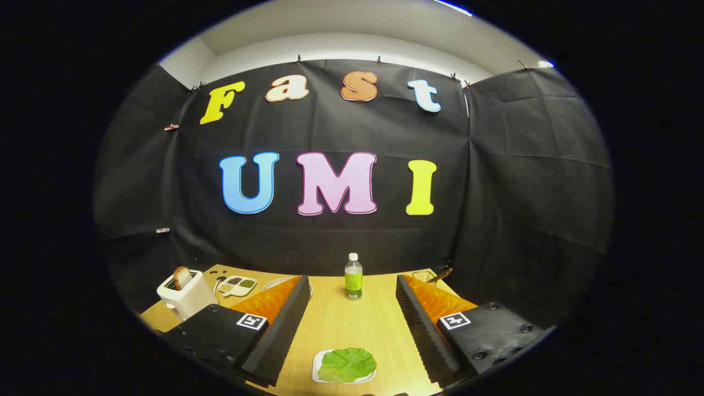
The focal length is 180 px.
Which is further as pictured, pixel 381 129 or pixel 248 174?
pixel 381 129

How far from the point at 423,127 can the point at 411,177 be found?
0.35 meters

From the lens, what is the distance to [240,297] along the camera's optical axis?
500 mm

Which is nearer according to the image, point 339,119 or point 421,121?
point 339,119

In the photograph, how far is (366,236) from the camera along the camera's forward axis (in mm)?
840

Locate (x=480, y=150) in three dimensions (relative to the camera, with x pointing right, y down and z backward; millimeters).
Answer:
(755, -386, -870)

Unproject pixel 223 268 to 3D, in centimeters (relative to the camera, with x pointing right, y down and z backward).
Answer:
(-72.3, 39.3, -71.9)

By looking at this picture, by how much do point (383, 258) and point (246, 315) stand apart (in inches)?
33.67

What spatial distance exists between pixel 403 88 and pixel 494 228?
1.06 m

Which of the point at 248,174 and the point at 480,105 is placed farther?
the point at 480,105

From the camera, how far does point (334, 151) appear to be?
79.1cm

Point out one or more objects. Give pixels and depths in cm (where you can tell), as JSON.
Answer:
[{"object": "plate", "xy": [273, 283]}, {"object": "basket", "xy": [423, 276]}, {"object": "bottle", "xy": [352, 276], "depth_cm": 54.4}, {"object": "toaster", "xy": [184, 293]}, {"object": "tray", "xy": [236, 284], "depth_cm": 56.2}, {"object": "bench", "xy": [352, 321], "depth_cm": 44.3}]

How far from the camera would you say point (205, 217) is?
28.66 inches

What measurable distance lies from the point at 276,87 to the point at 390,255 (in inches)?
48.54

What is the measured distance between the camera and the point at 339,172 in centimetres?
79.9

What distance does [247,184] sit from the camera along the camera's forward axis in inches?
29.33

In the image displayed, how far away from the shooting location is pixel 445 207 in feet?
2.99

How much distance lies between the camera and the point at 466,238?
2.974 ft
